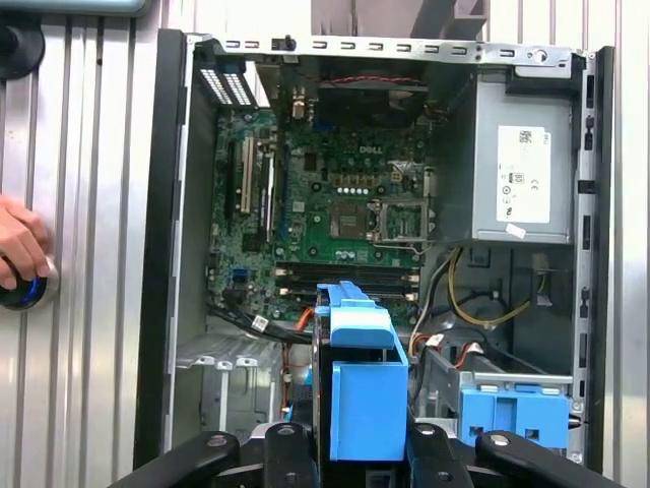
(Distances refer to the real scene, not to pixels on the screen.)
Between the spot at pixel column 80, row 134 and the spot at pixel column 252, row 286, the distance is 29 centimeters.
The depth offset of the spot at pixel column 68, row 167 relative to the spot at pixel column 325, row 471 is 38 centimeters.
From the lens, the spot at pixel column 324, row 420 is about 11 centimeters away.
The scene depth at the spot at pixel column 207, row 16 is 50 centimeters.
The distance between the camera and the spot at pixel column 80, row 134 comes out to 49 centimeters.
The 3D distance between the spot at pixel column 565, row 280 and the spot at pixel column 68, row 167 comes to 55 centimeters.
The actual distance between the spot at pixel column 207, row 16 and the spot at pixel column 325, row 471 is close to 54 centimeters.
